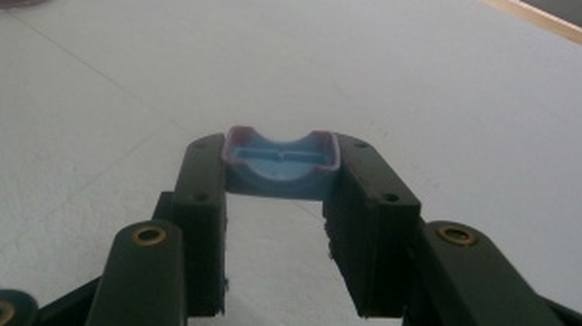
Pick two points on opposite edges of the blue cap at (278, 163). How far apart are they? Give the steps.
True size ≈ 2.2 cm
Opposite edges: (223, 161), (338, 166)
Size in the image = sqrt((338 - 223)^2 + (166 - 161)^2) = 115 px
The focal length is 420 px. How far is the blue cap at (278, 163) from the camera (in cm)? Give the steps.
Distance = focal length * true size / size in the image = 420 * 2.2 / 115 = 8.0 cm
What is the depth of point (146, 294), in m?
0.05
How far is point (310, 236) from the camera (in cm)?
16.4
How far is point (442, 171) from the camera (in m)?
0.20
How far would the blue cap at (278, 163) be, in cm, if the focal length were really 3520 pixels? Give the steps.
Distance = focal length * true size / size in the image = 3520 * 2.2 / 115 = 67.3 cm
